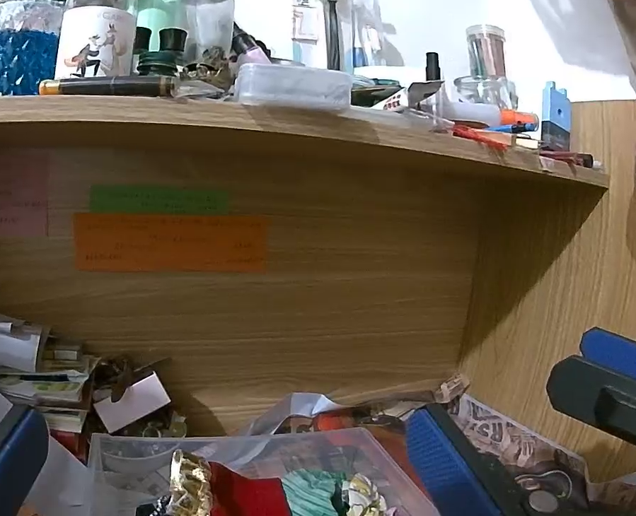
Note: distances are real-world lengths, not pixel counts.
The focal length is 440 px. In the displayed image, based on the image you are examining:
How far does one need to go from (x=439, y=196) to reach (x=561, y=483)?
397 mm

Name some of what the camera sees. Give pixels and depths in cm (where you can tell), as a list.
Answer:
- shelf (158, 119): 21.6 cm
- gold band (193, 479)
- floral scrunchie (373, 514): 28.1 cm
- green scrunchie (310, 511): 26.8 cm
- red cloth (246, 511): 26.0 cm

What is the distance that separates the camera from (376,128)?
26.9 centimetres

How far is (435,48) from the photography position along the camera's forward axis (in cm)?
54.6

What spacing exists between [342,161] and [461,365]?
35.3 centimetres

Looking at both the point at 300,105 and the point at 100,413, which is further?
the point at 100,413

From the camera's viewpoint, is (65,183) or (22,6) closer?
(22,6)

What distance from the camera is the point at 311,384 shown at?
0.539m

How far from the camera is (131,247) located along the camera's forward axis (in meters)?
0.420

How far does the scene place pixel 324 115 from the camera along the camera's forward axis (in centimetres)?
25.3

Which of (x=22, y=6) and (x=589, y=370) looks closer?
(x=589, y=370)

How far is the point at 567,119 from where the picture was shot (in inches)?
17.02

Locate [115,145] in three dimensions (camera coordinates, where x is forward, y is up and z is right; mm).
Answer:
(373, 111, -188)

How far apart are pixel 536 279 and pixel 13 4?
59.2cm

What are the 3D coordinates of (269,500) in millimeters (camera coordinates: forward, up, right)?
(279, -175, -28)

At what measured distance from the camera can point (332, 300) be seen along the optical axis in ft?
1.733

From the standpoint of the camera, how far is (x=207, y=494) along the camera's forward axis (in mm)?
238

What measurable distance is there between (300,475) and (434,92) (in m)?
0.288
